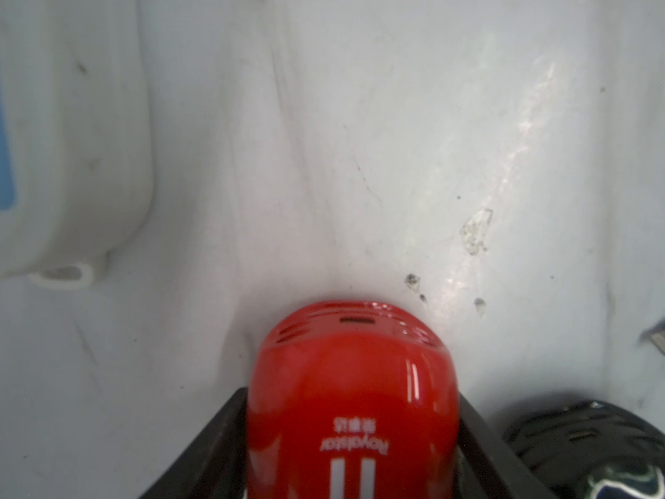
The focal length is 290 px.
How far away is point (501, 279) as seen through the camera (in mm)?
89

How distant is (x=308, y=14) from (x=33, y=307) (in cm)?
11.5

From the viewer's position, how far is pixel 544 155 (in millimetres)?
80

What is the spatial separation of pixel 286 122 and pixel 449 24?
1.96 inches

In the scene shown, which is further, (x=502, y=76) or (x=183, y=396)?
(x=183, y=396)

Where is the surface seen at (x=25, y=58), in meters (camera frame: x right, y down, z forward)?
(-0.056, -0.033, 0.054)

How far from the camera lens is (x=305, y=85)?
7.8 centimetres

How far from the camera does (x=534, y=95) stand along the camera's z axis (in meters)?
0.08

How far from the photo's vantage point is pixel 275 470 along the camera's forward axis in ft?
0.22

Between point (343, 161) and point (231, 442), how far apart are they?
7.8 centimetres

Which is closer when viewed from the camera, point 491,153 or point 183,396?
point 491,153

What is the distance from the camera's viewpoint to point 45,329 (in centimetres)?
9.6

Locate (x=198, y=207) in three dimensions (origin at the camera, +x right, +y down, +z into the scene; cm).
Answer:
(-3.9, -1.2, 8.6)

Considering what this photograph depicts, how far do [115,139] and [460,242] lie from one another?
0.311 ft

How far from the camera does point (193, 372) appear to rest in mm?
98

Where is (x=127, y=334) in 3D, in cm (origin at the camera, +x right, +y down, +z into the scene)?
(-6.4, 2.5, 9.6)

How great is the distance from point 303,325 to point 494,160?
7.0 cm

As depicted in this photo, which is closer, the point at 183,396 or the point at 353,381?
the point at 353,381

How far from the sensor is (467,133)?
7.9cm

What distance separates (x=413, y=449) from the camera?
0.07m

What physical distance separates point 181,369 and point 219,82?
0.273 feet
